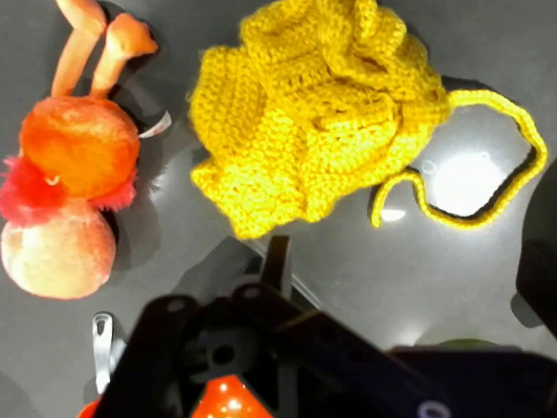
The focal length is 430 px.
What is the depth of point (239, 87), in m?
0.280
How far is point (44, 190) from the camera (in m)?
0.290
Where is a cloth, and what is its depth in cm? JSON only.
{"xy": [316, 116], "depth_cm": 27.5}
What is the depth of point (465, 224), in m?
0.337
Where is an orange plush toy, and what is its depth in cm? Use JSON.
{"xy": [76, 146], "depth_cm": 28.1}
